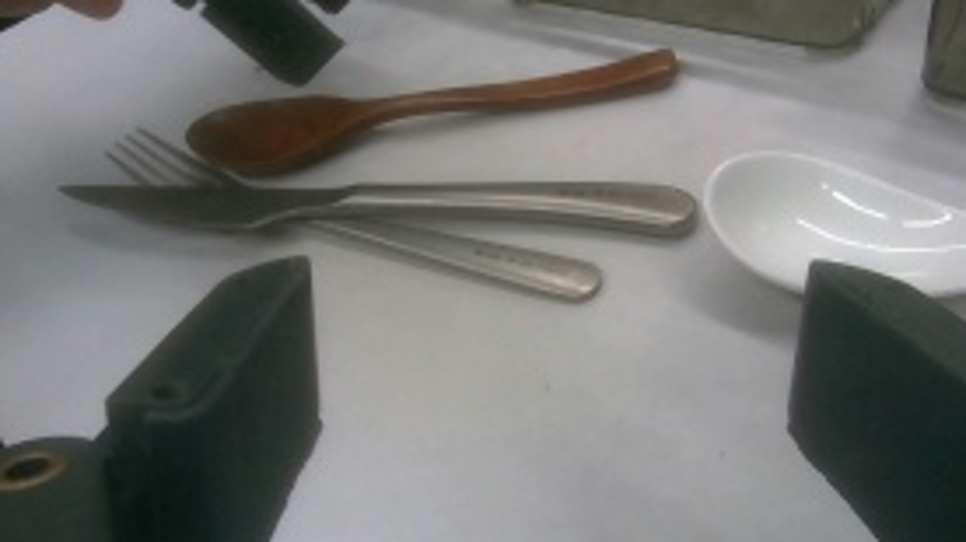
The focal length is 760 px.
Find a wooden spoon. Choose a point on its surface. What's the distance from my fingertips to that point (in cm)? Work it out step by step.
Where the fingertips would meet: pixel (545, 300), depth ≈ 11.2 cm
Wooden spoon: pixel (411, 106), depth ≈ 27.9 cm
Forward = object depth - fingertip depth = 27.9 - 11.2 = 16.7 cm
Right of the fingertips ≈ -3.6 cm
Down from the fingertips ≈ -6.1 cm
Total distance = √(forward² + right² + down²) = √(16.7² + (-3.6)² + (-6.1)²) = 18.1 cm
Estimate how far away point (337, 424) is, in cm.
19.8
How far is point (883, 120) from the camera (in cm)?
21.9
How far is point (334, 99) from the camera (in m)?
0.28
